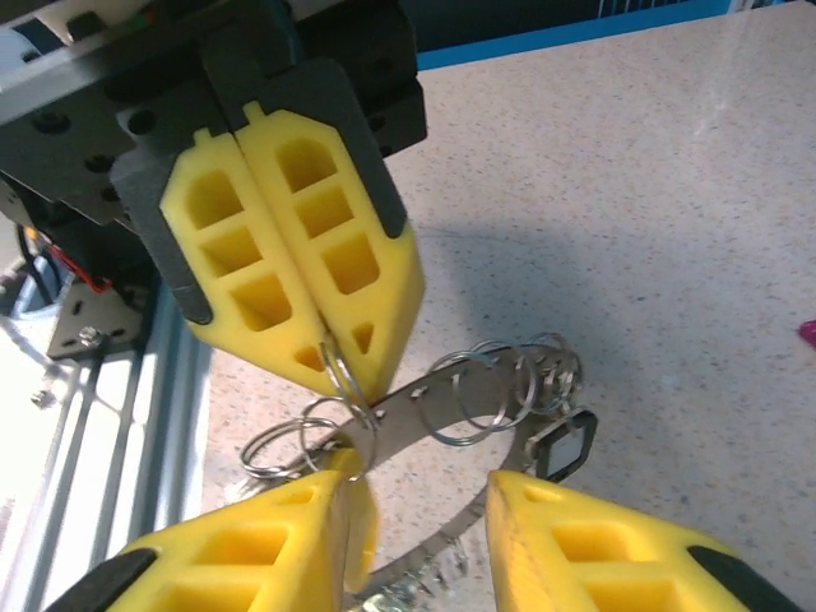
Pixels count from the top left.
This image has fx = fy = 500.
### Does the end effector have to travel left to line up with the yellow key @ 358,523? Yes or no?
Yes

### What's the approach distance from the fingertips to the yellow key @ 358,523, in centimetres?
About 1.0 cm

